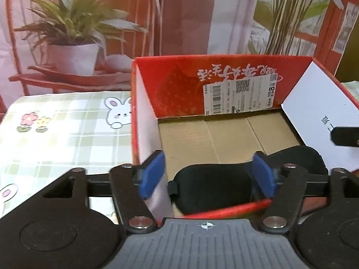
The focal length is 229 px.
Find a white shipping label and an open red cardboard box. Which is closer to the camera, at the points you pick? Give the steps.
White shipping label: pixel (239, 98), depth: about 38.5 cm
Open red cardboard box: pixel (181, 84), depth: about 34.0 cm
Depths: 34.0 < 38.5
Answer: open red cardboard box
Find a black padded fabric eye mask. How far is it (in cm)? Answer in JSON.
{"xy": [215, 183], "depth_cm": 28.9}
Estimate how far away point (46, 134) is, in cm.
32.4
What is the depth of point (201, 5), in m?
0.453
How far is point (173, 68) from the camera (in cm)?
32.0
